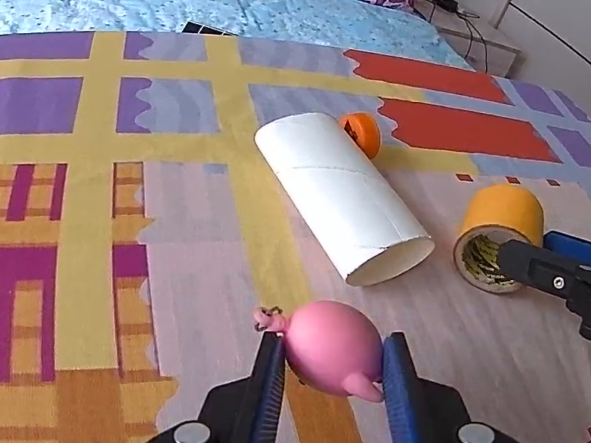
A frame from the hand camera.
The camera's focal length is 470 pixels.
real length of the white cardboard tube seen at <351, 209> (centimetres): 10
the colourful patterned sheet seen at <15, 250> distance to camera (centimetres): 17
